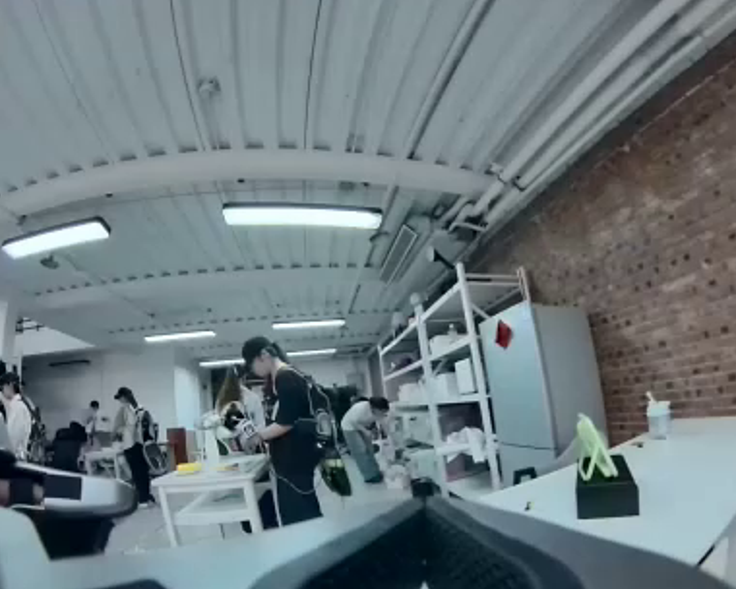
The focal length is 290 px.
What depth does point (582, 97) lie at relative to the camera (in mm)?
1282

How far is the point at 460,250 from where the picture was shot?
10.158 ft

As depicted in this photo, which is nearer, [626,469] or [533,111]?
[626,469]

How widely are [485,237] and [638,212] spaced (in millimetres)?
1634

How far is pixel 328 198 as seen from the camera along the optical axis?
2.75 m

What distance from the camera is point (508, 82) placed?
1.67 m

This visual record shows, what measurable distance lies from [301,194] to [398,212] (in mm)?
961

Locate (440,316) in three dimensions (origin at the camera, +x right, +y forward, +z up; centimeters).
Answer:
(73.2, 291.9, -21.7)

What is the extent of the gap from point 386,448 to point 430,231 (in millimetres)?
3267

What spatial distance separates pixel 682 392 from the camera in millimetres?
945

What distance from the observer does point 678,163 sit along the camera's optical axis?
3.407ft

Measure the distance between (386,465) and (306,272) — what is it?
2928 millimetres

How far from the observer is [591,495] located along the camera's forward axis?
42.4cm

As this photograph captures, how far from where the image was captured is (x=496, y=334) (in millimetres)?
1735

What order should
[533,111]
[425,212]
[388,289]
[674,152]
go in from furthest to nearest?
[388,289]
[425,212]
[533,111]
[674,152]

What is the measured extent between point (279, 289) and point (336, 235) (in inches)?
62.63

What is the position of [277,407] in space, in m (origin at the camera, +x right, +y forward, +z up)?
(-0.545, 1.642, -0.642)

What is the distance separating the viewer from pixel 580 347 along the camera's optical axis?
4.877 feet

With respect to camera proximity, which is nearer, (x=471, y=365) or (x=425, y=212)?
(x=471, y=365)

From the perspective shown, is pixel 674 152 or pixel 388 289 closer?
pixel 674 152

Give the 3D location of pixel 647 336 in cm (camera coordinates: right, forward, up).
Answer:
(158.5, 121.0, -17.1)

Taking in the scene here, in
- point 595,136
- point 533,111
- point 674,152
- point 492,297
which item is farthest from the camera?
point 492,297

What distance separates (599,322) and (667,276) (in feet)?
1.80
